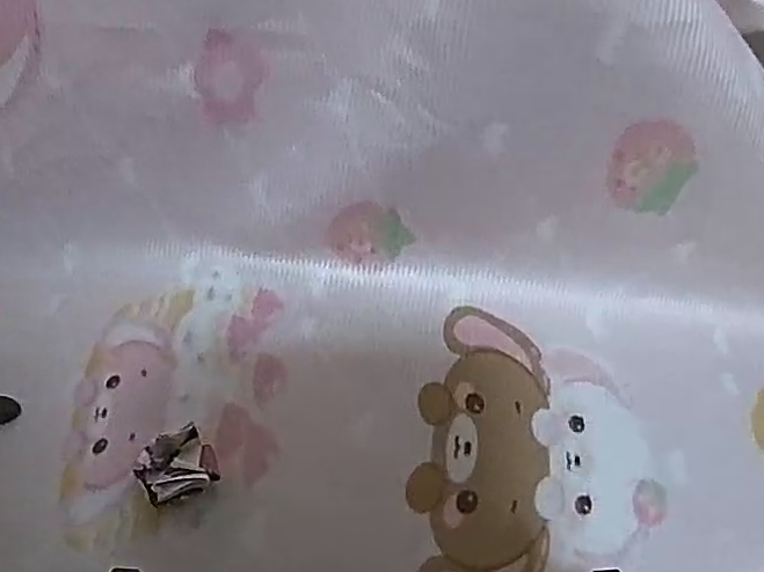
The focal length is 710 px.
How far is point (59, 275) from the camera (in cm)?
21.8
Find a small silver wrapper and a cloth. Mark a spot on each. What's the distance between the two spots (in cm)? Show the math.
Small silver wrapper: pixel (179, 468), depth ≈ 16.7 cm
Cloth: pixel (50, 55), depth ≈ 16.8 cm
Gap in the image plane ≈ 12.0 cm
Depth gap = 16.8 - 16.7 = 0.1 cm
Distance = √(gap in the image plane² + depth gap²) = √(12.0² + 0.1²) = 12.0 cm
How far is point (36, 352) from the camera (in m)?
0.20
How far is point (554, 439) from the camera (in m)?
0.18
